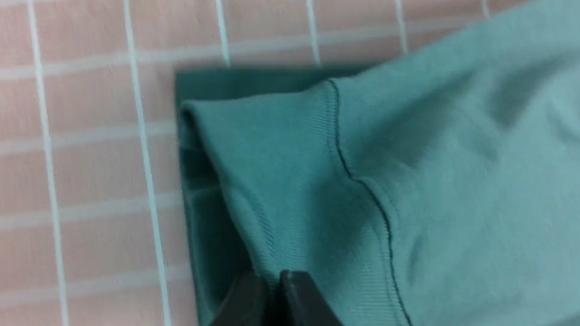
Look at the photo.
Please report the distance between the lens and pixel x=289, y=56. (Unit: meters) Tell me briefly.

From the lens, pixel x=289, y=56 is about 0.278 m away.

Please report the distance between the lens and pixel x=166, y=297. (Unit: meters) Tell me briefly.

From the lens, pixel x=166, y=297 is about 0.257 m away.

Please report the distance between the lens and pixel x=162, y=133. (Unit: meters) Tell me briefly.

From the lens, pixel x=162, y=133 is about 0.266 m away.

